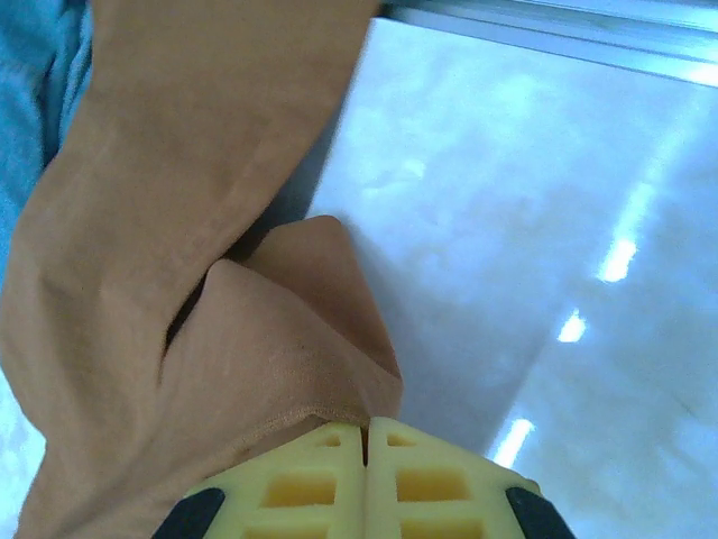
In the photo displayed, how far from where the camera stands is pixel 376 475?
0.221 feet

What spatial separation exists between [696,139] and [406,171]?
0.121 metres

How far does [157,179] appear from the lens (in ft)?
0.859

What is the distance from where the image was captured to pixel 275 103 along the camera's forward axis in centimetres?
25.6

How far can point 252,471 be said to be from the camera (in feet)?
0.225

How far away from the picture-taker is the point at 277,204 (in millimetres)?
268

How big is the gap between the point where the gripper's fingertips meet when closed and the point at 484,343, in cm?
12.3

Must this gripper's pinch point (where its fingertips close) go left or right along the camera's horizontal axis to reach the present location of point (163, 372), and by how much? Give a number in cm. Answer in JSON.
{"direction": "left", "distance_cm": 10.8}

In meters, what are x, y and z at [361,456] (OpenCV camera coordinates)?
(0.000, 0.030, 0.074)

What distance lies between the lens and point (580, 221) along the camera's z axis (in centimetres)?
18.6

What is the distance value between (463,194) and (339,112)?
0.297ft

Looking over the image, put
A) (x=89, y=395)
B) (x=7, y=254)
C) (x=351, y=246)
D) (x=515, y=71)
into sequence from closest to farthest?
(x=515, y=71) < (x=351, y=246) < (x=89, y=395) < (x=7, y=254)

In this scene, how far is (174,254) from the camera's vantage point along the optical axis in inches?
9.89

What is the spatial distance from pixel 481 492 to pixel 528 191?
0.162m

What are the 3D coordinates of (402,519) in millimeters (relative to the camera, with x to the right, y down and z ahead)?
(6, 32, 57)

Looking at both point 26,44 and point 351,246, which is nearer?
point 351,246

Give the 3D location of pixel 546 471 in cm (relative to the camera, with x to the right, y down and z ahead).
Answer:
(8.0, 8.3, 18.5)

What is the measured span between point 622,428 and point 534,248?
0.080 m

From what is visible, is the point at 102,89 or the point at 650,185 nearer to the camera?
the point at 650,185

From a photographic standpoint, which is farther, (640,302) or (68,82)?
(68,82)

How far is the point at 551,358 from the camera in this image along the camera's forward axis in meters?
0.188

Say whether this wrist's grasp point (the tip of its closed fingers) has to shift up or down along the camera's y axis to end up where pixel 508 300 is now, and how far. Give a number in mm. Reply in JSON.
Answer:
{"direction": "up", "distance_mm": 24}

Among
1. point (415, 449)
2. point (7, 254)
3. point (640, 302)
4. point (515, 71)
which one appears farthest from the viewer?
point (7, 254)

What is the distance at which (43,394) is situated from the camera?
0.946 feet

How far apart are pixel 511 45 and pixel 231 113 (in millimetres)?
157

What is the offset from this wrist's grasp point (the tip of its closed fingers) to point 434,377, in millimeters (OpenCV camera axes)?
(36, 14, 119)

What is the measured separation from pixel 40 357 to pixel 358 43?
0.275 metres
